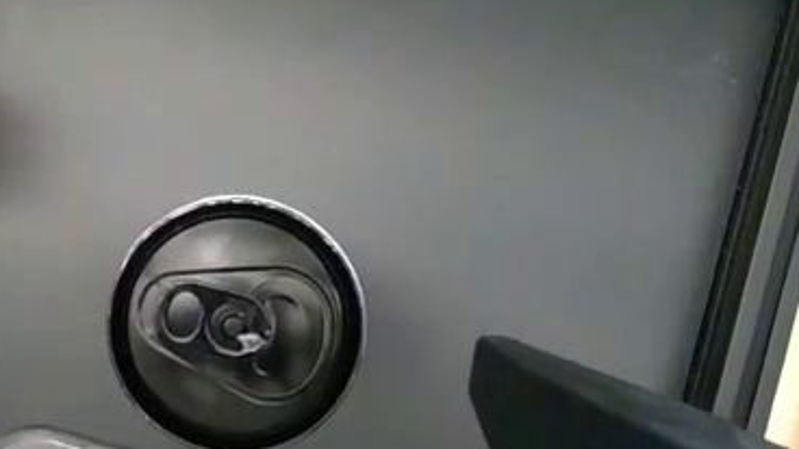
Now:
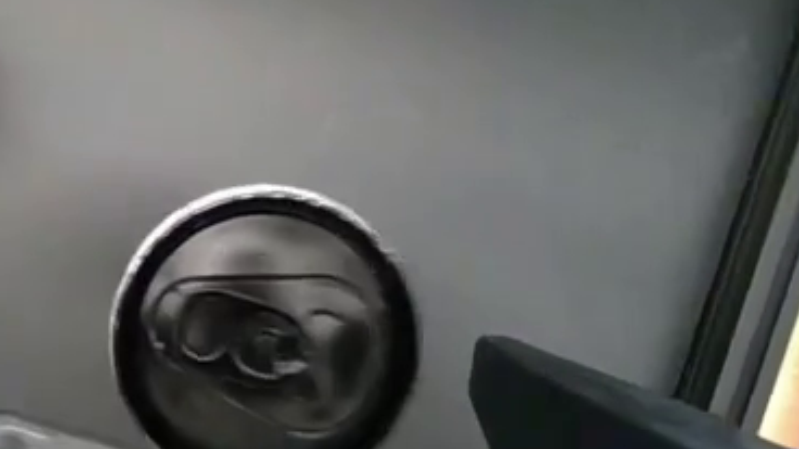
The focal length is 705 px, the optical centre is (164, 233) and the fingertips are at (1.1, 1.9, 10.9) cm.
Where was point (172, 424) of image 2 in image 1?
[163, 392]
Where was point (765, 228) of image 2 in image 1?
[754, 236]
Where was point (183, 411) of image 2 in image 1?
[169, 387]
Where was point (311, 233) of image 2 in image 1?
[269, 231]
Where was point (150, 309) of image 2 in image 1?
[138, 301]
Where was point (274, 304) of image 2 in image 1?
[239, 292]
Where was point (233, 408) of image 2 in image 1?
[209, 382]
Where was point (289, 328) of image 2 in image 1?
[253, 312]
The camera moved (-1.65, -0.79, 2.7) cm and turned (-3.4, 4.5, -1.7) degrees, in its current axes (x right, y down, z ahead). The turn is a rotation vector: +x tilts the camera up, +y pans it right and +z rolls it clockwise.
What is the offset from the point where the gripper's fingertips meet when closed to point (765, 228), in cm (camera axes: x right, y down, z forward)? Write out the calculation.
Match in image 1: (754, 236)
Lens distortion: small
Without the rotation = (754, 236) rotated by (3.4, -4.5, 1.7) degrees = (666, 211)
Disparity in x = 666 - 765 = -99 px
Pixels from centre = 666 - 164 = 502 px
Depth = (focal length * move right - pixels from centre * move ahead) / disparity = (705 * (-1.65) - 502 * 2.7) / (-99) = (-1163.25 - 1355.4) / (-99) = -2518.65 / (-99) = 25.4 cm
Right of the camera ~ 22.0 cm
Down from the camera ~ -0.2 cm
From the fingertips = (right, down, depth) - fingertips = (22.0, -0.2, 25.4) - (1.1, 1.9, 10.9) = (20.9, -2.1, 14.5) cm
Between the fingers? no
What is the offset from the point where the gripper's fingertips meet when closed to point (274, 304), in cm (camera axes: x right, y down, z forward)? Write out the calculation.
Match in image 1: (239, 292)
Lens distortion: small
Without the rotation = (239, 292) rotated by (3.4, -4.5, 1.7) degrees = (182, 251)
Disparity in x = 182 - 274 = -92 px
Pixels from centre = 182 - 164 = 18 px
Depth = (focal length * move right - pixels from centre * move ahead) / disparity = (705 * (-1.65) - 18 * 2.7) / (-92) = (-1163.25 - 48.6) / (-92) = -1211.85 / (-92) = 13.2 cm
Right of the camera = (x - centre x) * depth / focal length = (274 - 164) * 13.2 / 705 = 2.1 cm
Down from the camera = (y - centre y) * depth / focal length = (304 - 233) * 13.2 / 705 = 1.3 cm
From the fingertips = (right, down, depth) - fingertips = (2.1, 1.3, 13.2) - (1.1, 1.9, 10.9) = (1.0, -0.6, 2.3) cm
Between the fingers? no
